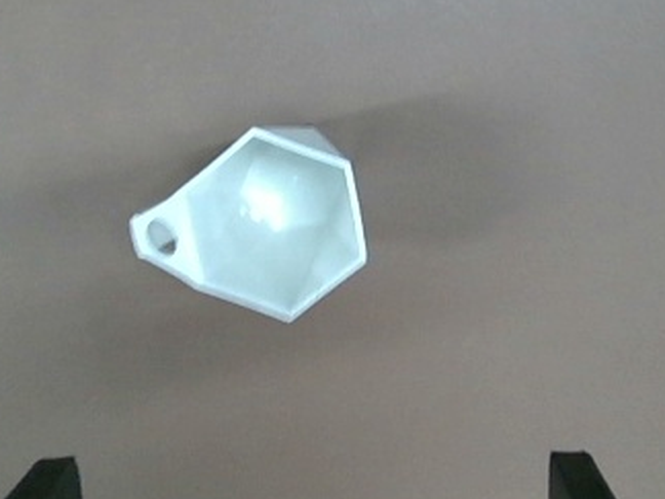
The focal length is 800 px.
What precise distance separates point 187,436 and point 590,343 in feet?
0.794

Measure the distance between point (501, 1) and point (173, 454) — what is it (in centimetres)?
32.4

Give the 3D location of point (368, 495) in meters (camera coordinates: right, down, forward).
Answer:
(0.022, 0.147, 0.491)

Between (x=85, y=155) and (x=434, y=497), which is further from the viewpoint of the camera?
(x=434, y=497)

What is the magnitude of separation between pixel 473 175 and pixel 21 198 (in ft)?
0.828

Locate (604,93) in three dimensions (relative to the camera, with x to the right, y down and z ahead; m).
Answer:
(0.146, -0.083, 0.413)

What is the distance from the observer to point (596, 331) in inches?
17.79

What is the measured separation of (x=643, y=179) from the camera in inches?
16.73

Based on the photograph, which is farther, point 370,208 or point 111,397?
point 111,397

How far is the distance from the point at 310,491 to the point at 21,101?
0.282 metres

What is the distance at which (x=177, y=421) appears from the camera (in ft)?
1.592

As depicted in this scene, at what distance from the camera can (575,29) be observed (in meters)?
0.405

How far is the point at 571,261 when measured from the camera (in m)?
0.441

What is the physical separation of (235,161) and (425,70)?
112mm

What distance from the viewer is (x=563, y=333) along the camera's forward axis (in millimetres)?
453

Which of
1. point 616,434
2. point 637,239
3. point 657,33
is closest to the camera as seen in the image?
point 657,33

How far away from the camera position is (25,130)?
0.441m

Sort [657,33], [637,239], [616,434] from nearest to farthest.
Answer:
1. [657,33]
2. [637,239]
3. [616,434]

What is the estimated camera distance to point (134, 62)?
0.426 meters

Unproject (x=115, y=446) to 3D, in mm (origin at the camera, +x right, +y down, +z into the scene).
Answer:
(-129, 117, 493)

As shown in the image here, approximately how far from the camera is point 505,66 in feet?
1.355

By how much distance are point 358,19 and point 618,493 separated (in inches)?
12.51
